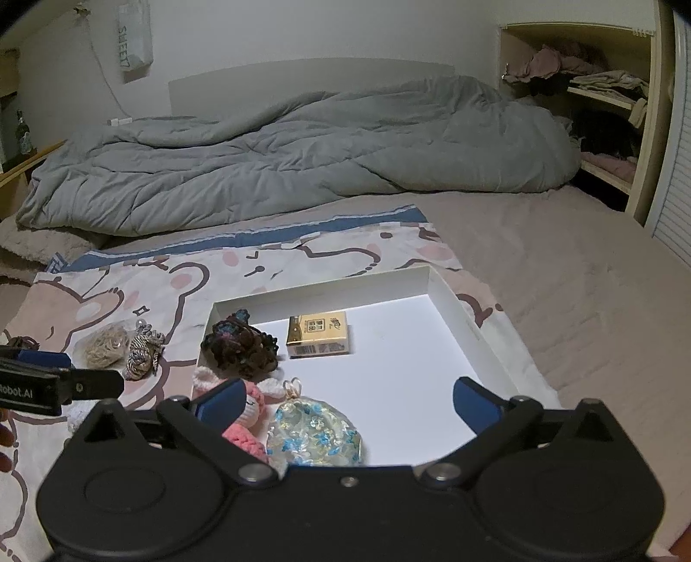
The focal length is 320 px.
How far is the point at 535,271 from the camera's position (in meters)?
0.53

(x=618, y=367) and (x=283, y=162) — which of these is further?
(x=283, y=162)

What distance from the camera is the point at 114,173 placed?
68.1 centimetres

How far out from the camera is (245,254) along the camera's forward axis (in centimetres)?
58.0

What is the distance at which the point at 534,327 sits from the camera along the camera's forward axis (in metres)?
0.43

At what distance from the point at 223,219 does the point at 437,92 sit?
0.84m

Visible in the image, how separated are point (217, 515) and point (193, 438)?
0.03 metres

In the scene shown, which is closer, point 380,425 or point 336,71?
point 380,425

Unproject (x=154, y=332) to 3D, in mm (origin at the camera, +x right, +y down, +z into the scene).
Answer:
(-292, 46, 411)

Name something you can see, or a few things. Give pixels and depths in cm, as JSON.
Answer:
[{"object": "blue floral pouch", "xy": [313, 435], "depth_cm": 27.2}]

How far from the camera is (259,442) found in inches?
10.45

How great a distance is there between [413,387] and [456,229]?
42.1 centimetres

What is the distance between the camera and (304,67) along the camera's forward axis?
0.98 m

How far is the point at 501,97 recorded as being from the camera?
3.186 ft

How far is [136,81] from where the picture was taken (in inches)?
32.95

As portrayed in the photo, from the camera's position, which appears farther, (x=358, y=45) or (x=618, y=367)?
(x=358, y=45)

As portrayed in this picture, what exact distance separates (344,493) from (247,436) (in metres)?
0.25

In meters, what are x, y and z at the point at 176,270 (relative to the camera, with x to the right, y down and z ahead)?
(-0.334, -0.057, 0.547)
